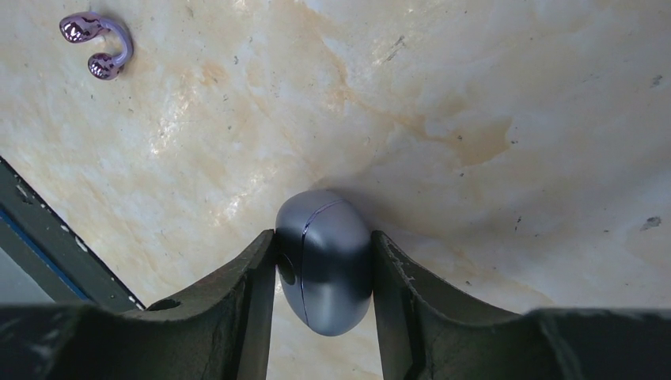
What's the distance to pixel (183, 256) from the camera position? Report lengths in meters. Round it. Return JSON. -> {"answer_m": 0.22}
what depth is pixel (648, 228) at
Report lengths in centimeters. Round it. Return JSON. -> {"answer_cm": 11}
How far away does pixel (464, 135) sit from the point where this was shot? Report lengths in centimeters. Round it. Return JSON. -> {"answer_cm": 12}
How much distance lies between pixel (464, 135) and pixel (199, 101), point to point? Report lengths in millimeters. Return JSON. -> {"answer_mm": 117}
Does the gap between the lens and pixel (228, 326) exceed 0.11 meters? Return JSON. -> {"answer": false}
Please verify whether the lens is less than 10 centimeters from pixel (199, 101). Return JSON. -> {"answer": false}
